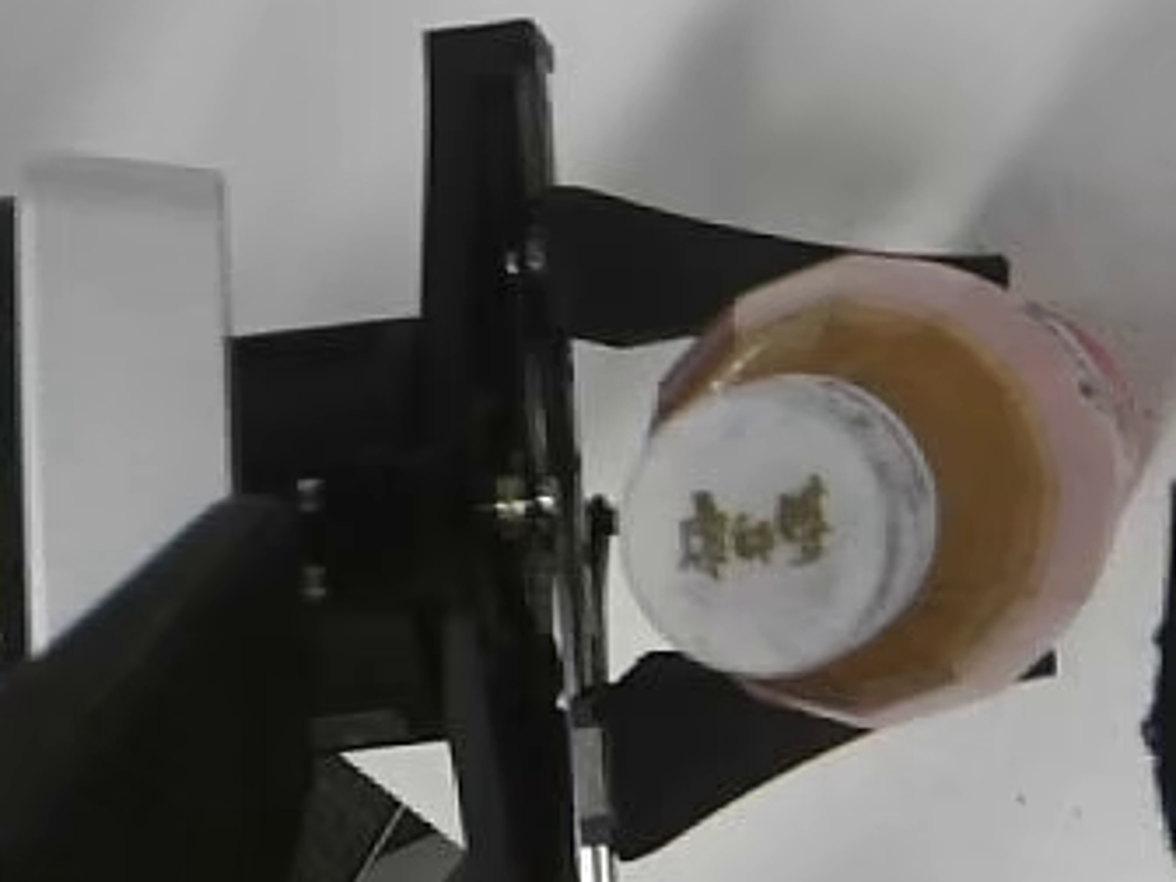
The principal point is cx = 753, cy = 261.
Give three numbers, x, y, z, in cm: the position of the bottle relative to the camera, with axes x right, y down, z forward.
(1.3, 2.0, 16.7)
